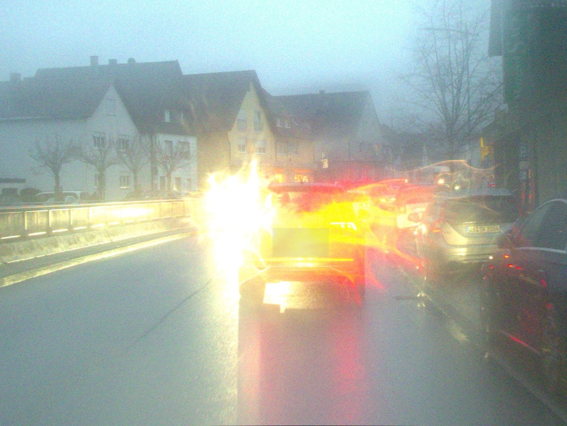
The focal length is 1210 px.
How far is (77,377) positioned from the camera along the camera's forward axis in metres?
10.1

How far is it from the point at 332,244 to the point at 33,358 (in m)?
6.02

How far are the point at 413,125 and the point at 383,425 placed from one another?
1716cm

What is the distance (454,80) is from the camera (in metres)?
24.0

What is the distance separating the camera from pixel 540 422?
812 centimetres

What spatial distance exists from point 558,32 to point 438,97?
12356 millimetres

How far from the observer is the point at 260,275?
16282 mm

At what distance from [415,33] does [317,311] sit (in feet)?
34.6

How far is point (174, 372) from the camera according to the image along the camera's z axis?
10325 millimetres

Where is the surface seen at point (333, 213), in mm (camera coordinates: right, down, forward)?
(667, 9, 16262)

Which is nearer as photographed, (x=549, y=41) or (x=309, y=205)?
(x=309, y=205)

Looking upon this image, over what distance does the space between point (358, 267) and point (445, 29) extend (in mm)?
9670

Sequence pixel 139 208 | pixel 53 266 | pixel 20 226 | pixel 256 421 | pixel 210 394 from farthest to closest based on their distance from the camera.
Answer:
1. pixel 139 208
2. pixel 20 226
3. pixel 53 266
4. pixel 210 394
5. pixel 256 421

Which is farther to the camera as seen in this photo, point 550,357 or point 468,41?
point 468,41

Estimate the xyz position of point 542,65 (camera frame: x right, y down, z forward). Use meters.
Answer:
(7.77, -4.41, 36.38)

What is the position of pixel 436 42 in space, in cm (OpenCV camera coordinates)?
(321, -356, 2544)

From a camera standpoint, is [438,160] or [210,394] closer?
[210,394]

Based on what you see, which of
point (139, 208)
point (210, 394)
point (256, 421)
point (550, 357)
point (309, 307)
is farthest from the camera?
point (139, 208)

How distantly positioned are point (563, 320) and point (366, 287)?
878cm

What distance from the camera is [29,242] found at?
2412cm

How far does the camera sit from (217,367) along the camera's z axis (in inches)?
412

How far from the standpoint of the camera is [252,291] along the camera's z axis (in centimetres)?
1628

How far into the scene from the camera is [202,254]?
16240mm
